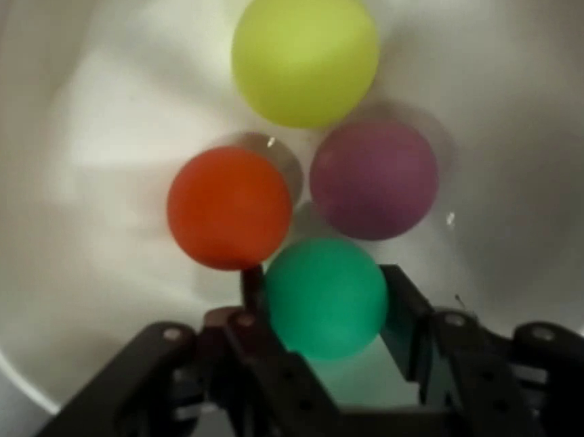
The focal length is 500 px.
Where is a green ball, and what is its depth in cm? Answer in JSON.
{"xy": [325, 300], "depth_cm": 13.8}
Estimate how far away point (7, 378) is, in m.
0.221
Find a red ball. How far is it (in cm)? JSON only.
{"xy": [228, 209], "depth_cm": 13.7}
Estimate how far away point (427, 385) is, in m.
0.127
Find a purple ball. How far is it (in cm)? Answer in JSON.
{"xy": [373, 180], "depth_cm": 14.2}
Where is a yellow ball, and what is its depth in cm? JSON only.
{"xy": [304, 57], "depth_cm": 12.1}
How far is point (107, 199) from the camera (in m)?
0.161
